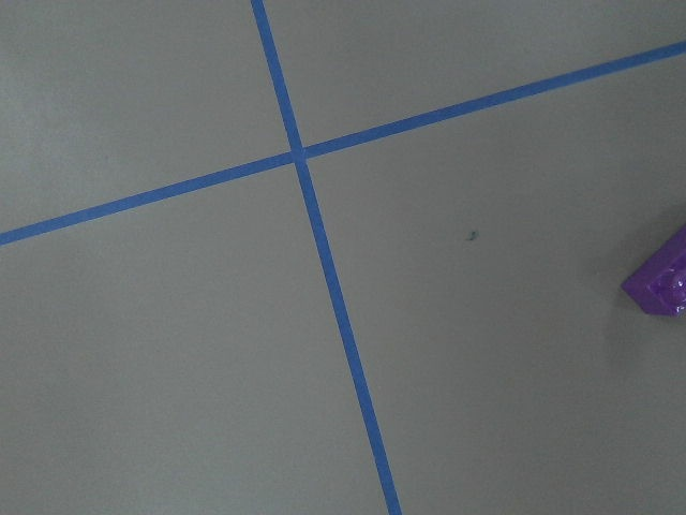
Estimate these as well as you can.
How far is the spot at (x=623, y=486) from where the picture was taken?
~0.394m
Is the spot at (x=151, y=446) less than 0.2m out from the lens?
no
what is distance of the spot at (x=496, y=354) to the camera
~0.404m
